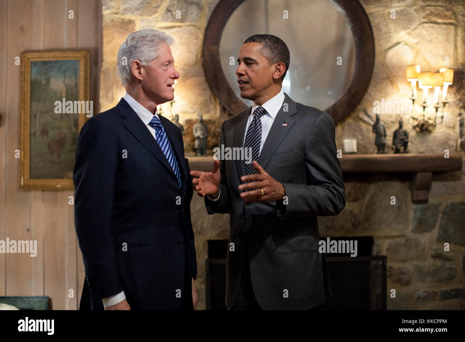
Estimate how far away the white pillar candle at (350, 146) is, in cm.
261.9
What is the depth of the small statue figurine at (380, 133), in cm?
260.7
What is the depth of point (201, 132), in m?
2.584
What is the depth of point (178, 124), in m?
2.594
